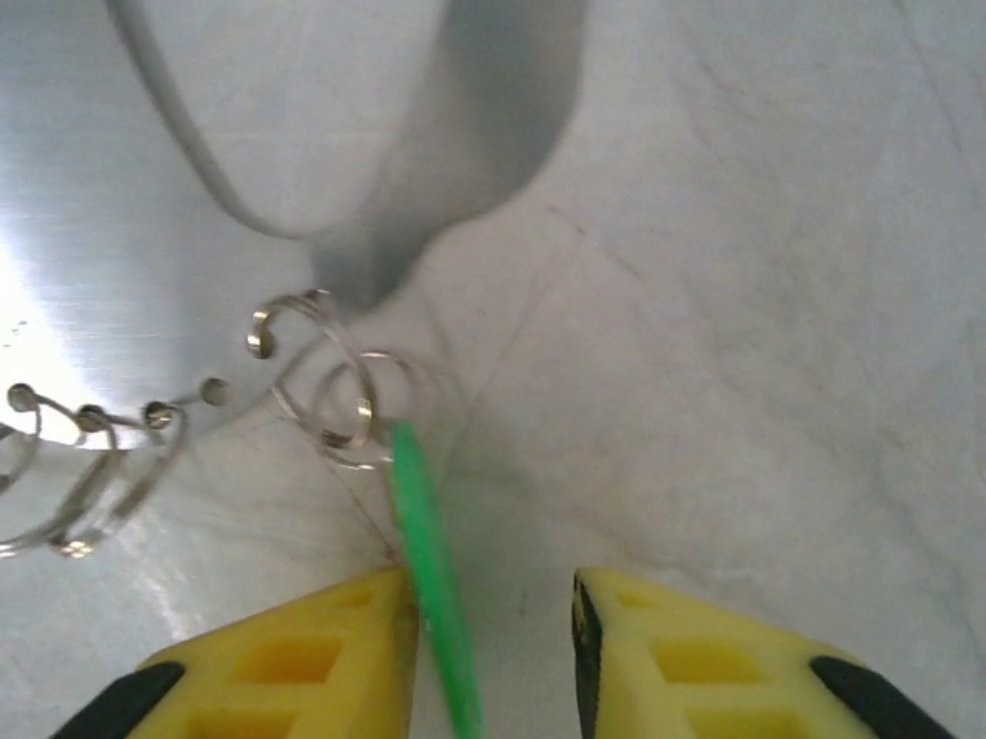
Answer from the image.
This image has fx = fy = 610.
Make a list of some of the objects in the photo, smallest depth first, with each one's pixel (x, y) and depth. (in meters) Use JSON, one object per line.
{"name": "silver metal plate", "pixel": [125, 287], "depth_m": 0.087}
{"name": "silver metal ring", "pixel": [261, 342], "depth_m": 0.090}
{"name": "silver metal ring", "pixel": [88, 488], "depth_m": 0.090}
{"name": "silver metal ring", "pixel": [108, 522], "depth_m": 0.091}
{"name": "silver metal ring", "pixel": [413, 373], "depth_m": 0.092}

